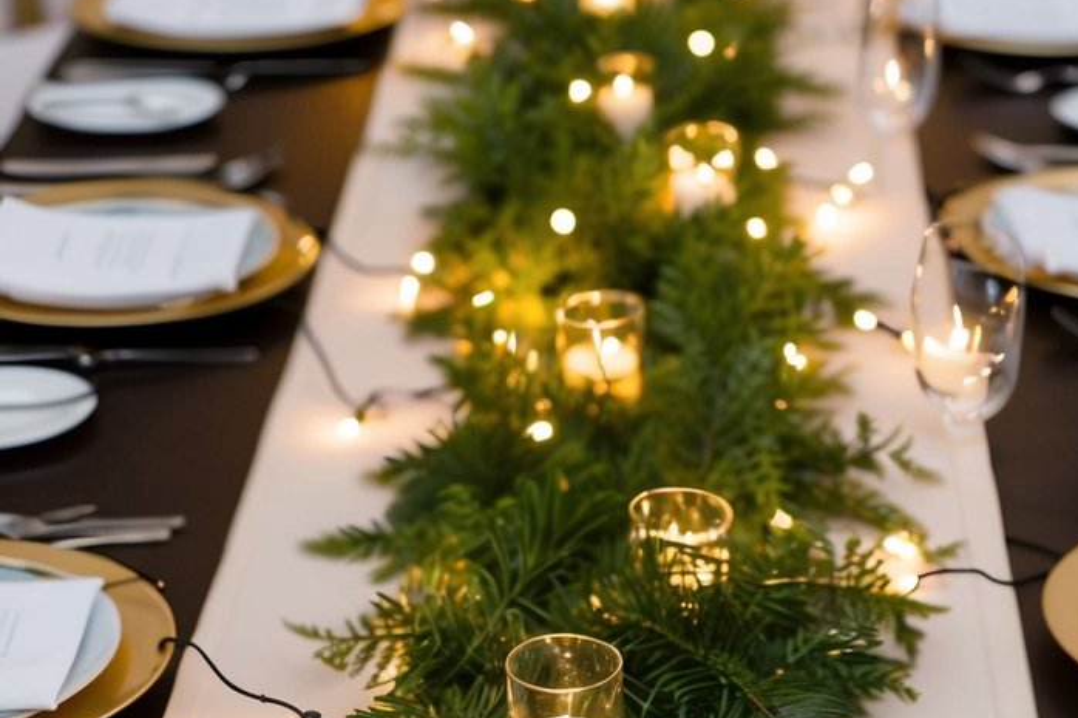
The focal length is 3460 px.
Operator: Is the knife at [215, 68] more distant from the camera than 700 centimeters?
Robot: No.
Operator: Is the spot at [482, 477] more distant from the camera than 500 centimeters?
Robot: No.
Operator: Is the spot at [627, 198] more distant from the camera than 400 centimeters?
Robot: No.
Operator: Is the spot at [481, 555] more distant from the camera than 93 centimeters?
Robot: Yes.
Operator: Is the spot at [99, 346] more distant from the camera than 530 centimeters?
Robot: No.
